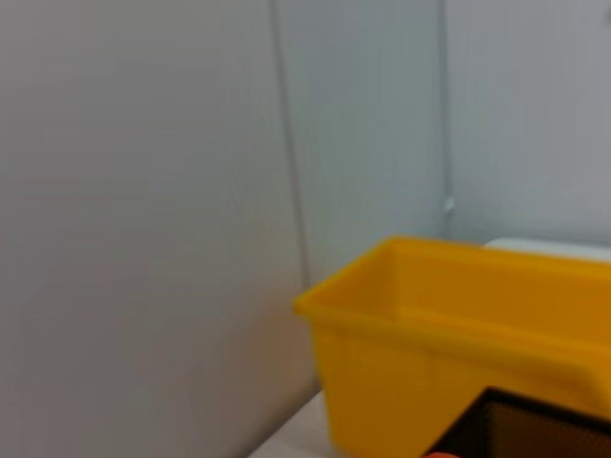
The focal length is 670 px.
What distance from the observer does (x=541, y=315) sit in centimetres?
47.8

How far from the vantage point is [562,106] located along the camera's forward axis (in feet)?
2.579

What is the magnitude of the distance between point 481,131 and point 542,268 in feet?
1.331

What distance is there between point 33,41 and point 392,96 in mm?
448

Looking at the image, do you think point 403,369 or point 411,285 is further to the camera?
point 411,285

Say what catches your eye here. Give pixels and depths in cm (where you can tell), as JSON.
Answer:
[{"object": "pen holder", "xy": [538, 442], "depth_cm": 33.3}, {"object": "trash can", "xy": [467, 336]}]

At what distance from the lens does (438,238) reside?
87.5 cm

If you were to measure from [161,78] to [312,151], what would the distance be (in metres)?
0.186

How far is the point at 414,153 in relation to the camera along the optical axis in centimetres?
78.3

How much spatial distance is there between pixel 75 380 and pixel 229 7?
25.2 cm

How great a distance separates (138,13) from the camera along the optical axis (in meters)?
0.369

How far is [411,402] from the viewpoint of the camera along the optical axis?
0.417m

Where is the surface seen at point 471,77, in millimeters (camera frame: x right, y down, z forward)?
(201, -184, 825)

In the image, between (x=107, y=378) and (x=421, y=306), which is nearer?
(x=107, y=378)

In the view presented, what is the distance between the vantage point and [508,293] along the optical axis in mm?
487

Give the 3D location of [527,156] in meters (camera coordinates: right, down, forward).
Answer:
(0.268, -0.087, 0.825)

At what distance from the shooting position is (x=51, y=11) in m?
0.320

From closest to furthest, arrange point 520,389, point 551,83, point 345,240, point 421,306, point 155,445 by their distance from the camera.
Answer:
point 520,389, point 155,445, point 421,306, point 345,240, point 551,83
